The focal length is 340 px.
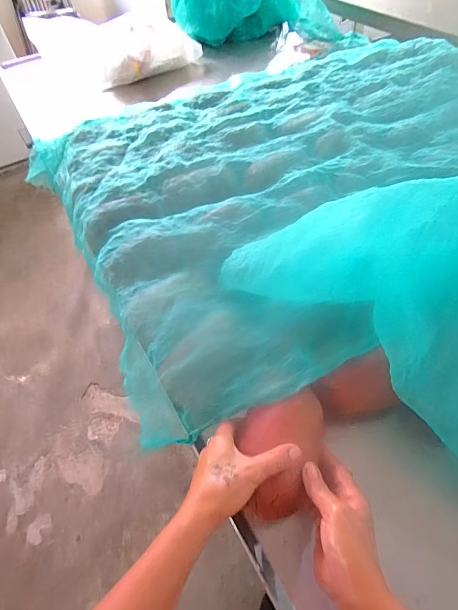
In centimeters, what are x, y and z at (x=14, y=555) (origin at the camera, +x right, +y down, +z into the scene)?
(-67.1, 78.4, 106.0)

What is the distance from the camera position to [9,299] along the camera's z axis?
165.4 centimetres

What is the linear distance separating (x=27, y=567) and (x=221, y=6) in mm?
1916

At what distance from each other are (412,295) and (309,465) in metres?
0.234

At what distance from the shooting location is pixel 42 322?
60.97 inches

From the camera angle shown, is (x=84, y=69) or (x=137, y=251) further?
(x=84, y=69)

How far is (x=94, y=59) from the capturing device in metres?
1.035

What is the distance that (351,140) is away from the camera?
2.181ft

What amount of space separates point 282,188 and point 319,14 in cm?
110.1

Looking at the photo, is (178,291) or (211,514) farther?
(178,291)

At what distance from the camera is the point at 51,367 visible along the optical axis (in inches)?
56.38

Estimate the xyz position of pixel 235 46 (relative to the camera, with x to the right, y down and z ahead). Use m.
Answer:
(0.023, -0.982, 1.289)

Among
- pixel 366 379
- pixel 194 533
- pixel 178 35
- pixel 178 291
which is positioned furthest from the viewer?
pixel 178 35

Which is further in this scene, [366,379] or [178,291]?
[178,291]

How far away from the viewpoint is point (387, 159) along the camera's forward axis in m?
0.633

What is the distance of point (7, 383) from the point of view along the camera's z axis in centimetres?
138.1

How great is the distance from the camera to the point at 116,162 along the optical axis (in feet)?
2.264

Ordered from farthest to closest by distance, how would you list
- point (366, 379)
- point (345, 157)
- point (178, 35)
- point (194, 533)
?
1. point (178, 35)
2. point (345, 157)
3. point (366, 379)
4. point (194, 533)

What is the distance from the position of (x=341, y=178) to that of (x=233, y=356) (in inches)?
15.67

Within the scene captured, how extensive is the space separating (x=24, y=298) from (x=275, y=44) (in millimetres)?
1560

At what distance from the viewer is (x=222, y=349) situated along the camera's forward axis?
0.429m

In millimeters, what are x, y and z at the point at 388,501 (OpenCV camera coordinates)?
(203, 250, 431)

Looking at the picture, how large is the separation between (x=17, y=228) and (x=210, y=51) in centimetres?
151.4
